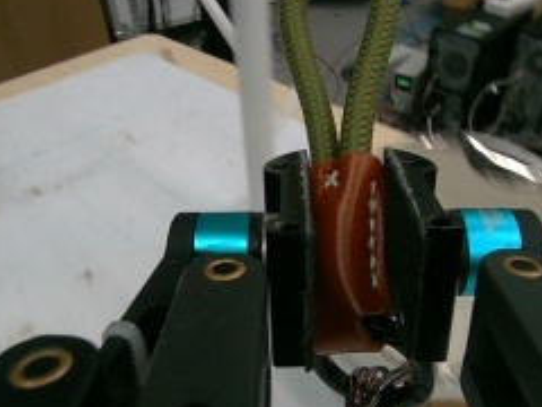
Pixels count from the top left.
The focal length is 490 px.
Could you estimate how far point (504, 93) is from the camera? 1500mm.
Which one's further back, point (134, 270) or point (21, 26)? Point (21, 26).
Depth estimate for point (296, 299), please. 89mm.
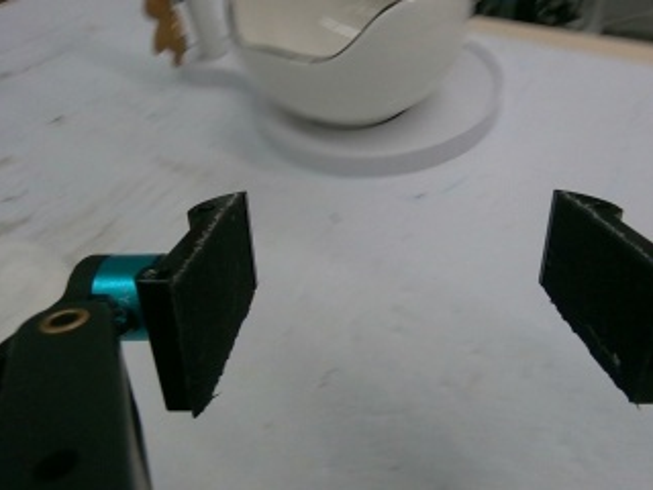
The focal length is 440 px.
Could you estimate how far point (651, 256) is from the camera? 74mm.
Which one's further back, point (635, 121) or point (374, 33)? Point (635, 121).
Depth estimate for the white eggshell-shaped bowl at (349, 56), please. 202mm.
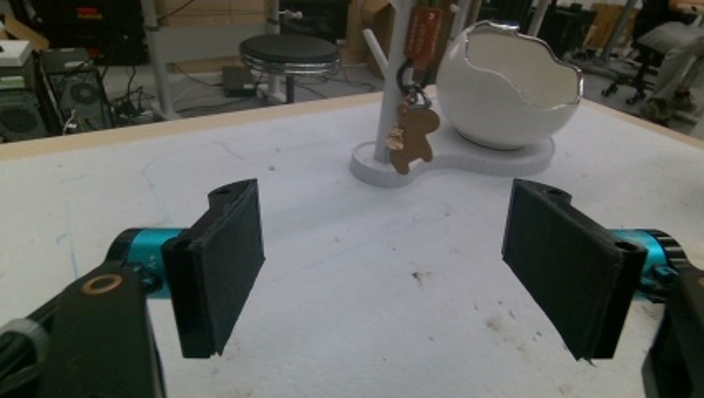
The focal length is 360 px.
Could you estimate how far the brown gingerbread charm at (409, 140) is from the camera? 275mm.
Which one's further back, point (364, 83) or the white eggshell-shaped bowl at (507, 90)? Point (364, 83).
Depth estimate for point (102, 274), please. 65mm.
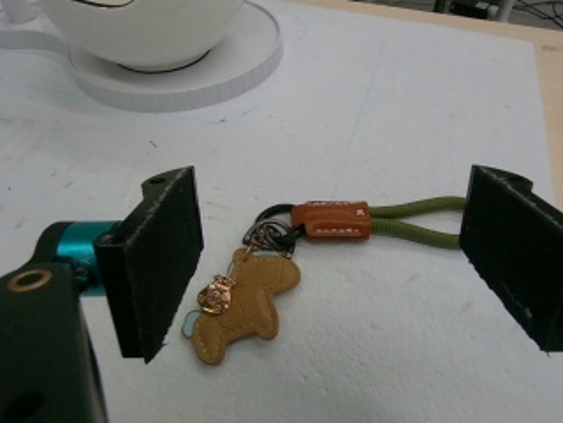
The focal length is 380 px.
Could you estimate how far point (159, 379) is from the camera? 152mm.
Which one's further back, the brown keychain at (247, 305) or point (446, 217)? Point (446, 217).
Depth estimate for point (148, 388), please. 150mm.
